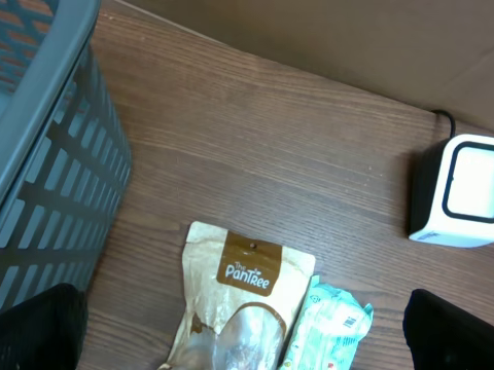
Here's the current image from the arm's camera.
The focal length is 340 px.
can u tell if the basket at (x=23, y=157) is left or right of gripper Left
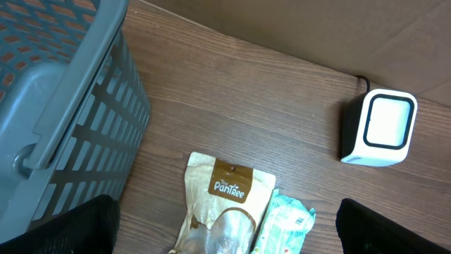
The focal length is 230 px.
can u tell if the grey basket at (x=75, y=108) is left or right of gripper Left
